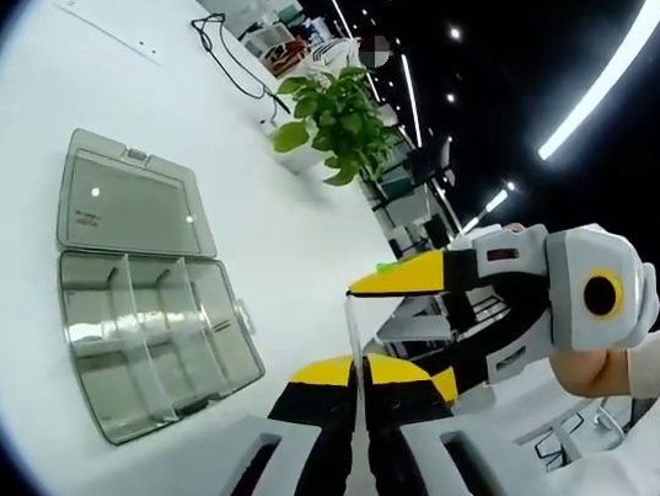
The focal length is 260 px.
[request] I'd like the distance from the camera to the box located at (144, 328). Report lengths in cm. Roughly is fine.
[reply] 17 cm
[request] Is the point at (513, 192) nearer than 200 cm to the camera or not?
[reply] no
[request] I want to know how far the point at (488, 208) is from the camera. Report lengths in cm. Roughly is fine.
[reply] 442 cm
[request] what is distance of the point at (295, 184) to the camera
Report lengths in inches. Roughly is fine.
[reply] 26 in
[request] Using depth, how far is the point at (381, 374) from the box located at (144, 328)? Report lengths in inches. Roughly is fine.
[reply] 8 in
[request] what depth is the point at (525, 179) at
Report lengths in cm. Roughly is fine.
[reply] 304 cm
